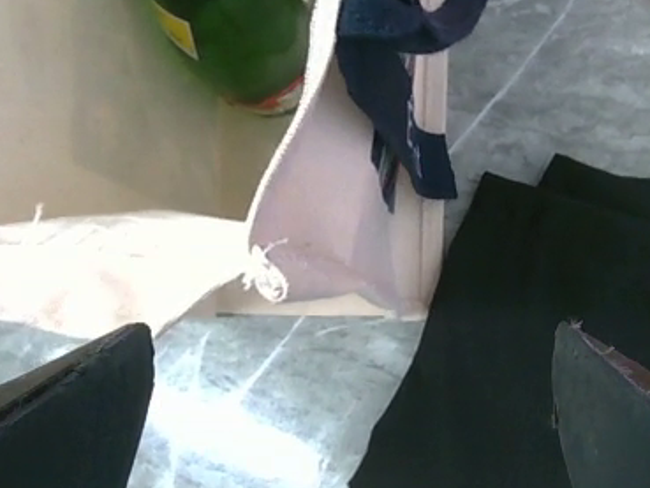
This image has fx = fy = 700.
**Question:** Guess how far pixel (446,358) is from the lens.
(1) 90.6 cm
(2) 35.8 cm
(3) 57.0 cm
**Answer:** (2)

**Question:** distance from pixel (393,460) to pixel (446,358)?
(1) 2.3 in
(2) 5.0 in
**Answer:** (1)

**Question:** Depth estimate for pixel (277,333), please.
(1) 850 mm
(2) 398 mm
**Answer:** (2)

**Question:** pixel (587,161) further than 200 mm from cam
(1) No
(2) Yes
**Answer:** (2)

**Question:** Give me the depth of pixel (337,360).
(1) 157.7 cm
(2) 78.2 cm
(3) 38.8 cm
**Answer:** (3)

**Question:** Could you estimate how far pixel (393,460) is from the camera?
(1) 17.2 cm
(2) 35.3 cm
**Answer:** (2)

